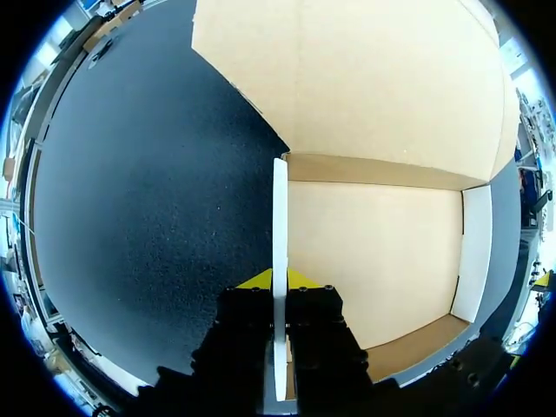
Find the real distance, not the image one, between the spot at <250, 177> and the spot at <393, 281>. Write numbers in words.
Thirteen centimetres
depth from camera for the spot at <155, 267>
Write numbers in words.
Eleven centimetres
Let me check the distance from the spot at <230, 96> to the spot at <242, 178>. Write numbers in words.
Seven centimetres
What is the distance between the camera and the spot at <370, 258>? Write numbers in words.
Eleven centimetres
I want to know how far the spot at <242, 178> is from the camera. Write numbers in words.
Eleven centimetres
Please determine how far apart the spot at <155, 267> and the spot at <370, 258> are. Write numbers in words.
Fifteen centimetres
